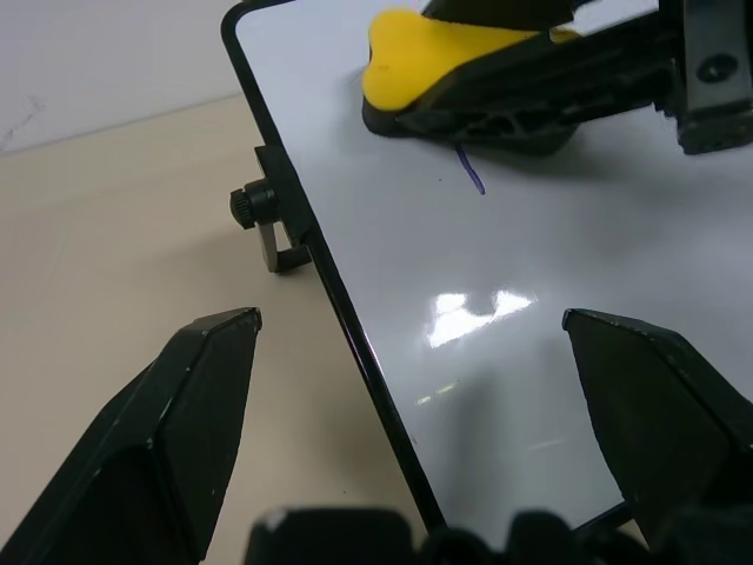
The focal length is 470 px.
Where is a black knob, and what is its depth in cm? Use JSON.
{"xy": [241, 208], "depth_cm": 13.3}
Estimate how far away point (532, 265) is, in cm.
14.1
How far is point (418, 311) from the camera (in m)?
0.13
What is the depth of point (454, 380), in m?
0.13
